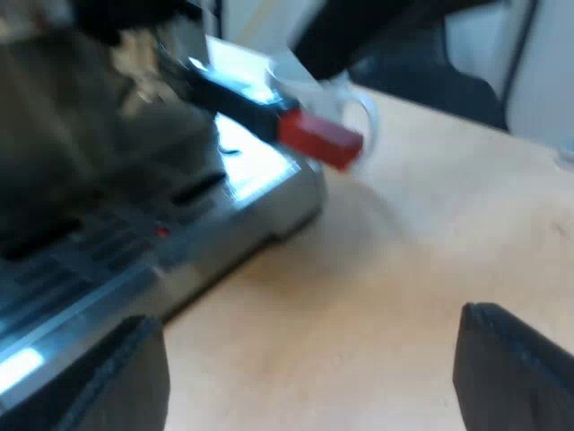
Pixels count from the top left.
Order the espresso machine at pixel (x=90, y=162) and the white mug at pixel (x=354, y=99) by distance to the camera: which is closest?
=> espresso machine
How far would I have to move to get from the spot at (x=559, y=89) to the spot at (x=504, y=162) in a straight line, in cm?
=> 87.5
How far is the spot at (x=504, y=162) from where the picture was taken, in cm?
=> 58.5
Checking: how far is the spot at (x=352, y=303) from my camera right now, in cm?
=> 40.9
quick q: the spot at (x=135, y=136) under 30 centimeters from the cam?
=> no
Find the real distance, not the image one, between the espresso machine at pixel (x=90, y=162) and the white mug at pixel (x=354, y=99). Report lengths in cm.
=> 24.2
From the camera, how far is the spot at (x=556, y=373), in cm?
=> 8.5
